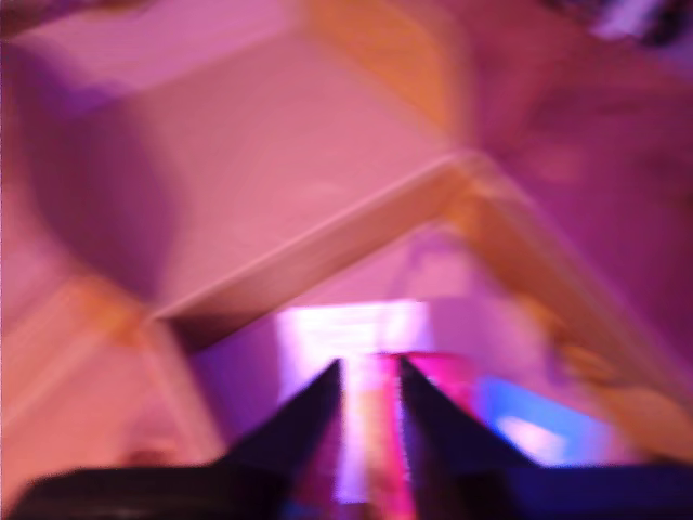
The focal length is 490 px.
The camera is 28.8 cm above the work surface.
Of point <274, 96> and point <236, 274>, point <274, 96> is lower.
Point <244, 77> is 2.1 cm above the work surface.
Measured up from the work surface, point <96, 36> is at 4.1 cm.
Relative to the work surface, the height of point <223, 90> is 2.3 cm.
